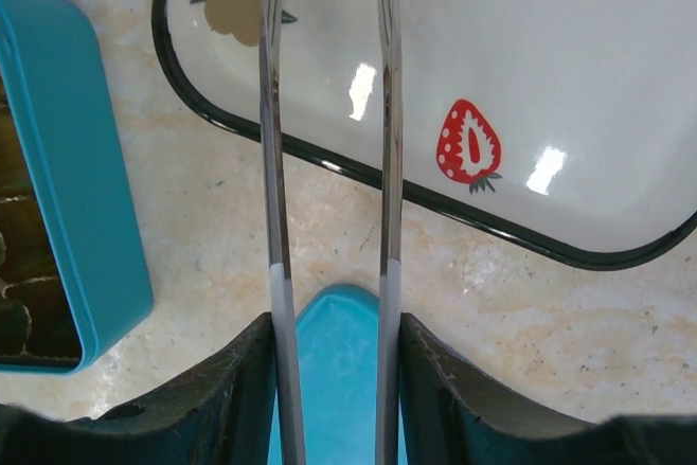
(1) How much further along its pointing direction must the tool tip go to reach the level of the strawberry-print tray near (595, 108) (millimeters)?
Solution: 104
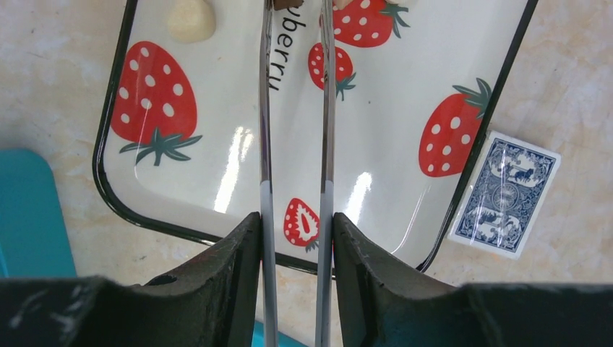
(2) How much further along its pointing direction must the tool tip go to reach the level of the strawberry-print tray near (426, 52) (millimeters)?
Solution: 141
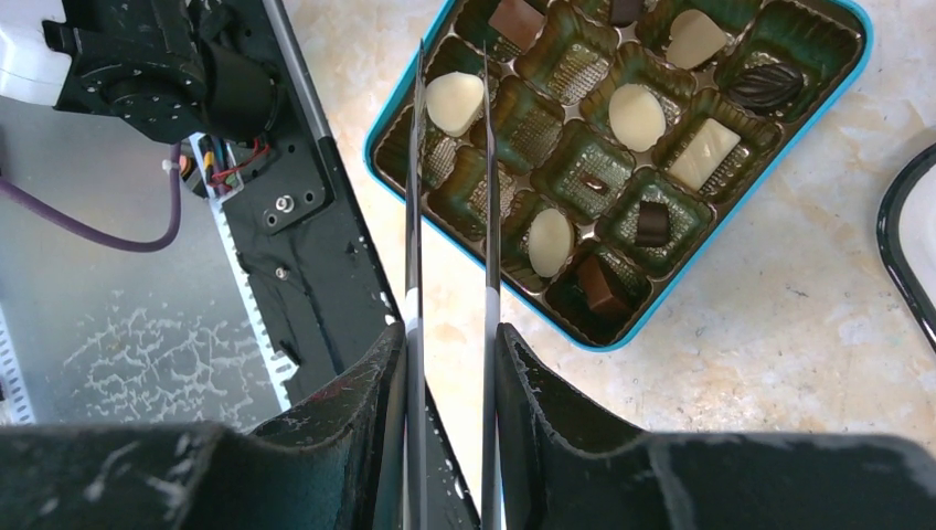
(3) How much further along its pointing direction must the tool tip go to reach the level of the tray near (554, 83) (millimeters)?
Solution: 174
